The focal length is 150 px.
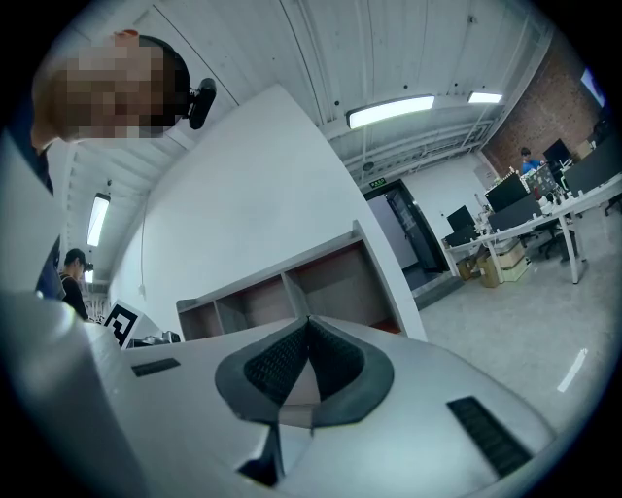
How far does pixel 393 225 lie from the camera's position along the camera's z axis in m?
3.47

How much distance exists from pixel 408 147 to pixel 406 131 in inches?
12.34

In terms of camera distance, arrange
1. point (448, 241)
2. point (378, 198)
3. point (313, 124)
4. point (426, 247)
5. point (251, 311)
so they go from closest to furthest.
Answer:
point (251, 311) → point (313, 124) → point (448, 241) → point (426, 247) → point (378, 198)

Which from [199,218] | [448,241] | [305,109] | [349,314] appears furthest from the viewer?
[448,241]

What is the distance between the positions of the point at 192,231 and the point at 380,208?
3.93m

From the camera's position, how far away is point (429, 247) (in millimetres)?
2879

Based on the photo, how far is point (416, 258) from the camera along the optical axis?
3187 mm

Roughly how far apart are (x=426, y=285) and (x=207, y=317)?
3.48 m

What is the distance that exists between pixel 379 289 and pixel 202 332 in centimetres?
86.7

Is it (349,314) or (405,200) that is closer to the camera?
(349,314)

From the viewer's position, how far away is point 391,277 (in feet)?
1.53

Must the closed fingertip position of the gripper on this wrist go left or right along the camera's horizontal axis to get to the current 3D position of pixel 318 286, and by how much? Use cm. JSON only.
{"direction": "right", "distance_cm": 3.1}

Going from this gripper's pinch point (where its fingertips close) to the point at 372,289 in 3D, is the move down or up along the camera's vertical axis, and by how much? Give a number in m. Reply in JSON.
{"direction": "down", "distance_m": 0.095}

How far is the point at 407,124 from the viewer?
5.852ft

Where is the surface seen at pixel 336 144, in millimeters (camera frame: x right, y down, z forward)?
(358, -1455, 1844)

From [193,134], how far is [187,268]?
1398mm

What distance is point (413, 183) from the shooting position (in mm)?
3019

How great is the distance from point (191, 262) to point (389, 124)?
2958mm

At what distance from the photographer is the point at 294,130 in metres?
0.71

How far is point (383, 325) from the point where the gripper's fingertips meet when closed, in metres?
0.43

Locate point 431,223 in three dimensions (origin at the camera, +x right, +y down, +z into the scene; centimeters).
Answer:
(272.3, -52.4, 277.1)

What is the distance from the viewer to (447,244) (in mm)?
2507

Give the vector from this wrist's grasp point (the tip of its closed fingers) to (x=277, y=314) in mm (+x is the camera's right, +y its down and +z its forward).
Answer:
(-129, 219, 441)

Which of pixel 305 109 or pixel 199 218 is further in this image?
pixel 305 109

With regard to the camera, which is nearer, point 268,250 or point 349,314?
point 349,314

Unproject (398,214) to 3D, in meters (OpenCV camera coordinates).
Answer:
(2.262, -0.827, 3.450)

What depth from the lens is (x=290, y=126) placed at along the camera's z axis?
0.73 meters
